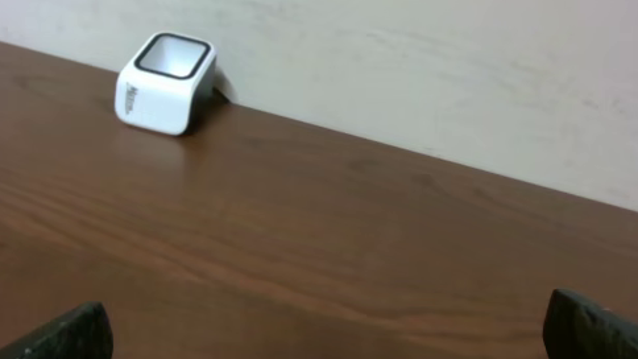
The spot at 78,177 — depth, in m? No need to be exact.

The depth is 0.39 m.

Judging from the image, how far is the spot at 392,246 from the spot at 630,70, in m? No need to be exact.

That's roughly 0.38 m.

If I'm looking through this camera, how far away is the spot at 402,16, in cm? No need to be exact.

Its depth is about 53 cm.

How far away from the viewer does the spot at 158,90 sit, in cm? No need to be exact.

I'd estimate 47 cm.

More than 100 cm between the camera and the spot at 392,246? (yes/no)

No.

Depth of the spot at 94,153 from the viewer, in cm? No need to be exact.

Estimated at 43 cm.

